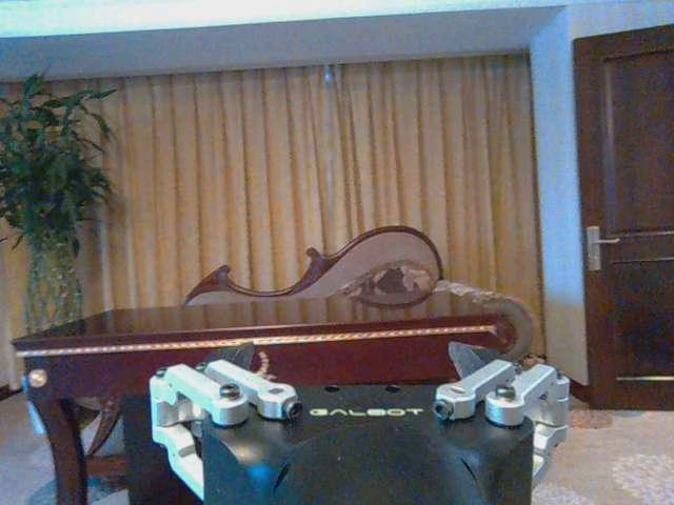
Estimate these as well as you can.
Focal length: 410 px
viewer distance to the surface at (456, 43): 275.2 centimeters
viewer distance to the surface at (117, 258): 313.1 centimeters
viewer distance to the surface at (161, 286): 314.4 centimeters
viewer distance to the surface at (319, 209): 310.9 centimeters
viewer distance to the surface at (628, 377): 218.5 centimeters
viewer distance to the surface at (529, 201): 316.3 centimeters
